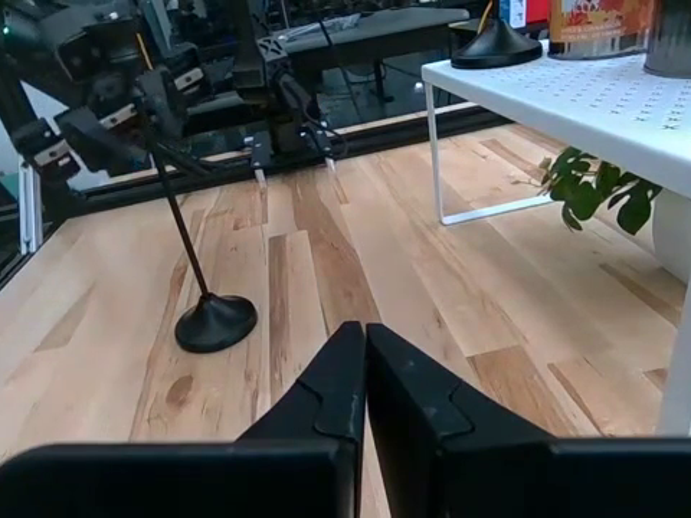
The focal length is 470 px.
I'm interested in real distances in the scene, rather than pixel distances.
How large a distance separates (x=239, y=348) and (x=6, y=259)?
0.431 m

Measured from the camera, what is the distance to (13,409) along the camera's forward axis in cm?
34.2

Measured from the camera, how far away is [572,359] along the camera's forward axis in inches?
12.08

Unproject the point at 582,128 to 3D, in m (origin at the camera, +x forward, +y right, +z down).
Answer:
(0.219, 0.108, -0.060)

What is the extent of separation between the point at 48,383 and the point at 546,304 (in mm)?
397

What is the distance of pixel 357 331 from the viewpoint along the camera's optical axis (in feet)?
0.326

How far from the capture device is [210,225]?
58.4cm

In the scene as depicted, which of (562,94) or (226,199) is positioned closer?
(562,94)

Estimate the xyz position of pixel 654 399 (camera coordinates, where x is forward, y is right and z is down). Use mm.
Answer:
(272, 175, 80)

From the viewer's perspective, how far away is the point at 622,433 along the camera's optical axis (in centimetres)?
25.5

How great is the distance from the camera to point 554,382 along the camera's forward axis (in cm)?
29.3

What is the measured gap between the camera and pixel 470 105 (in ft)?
2.552

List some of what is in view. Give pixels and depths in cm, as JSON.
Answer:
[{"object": "leafy plant", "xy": [598, 187], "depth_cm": 35.0}, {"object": "rack", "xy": [662, 115], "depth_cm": 21.0}]

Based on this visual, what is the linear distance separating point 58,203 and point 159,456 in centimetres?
76.7

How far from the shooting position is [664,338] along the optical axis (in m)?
0.310

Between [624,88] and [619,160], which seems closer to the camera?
[619,160]

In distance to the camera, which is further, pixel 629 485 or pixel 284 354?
pixel 284 354

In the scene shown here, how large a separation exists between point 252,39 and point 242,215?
229mm
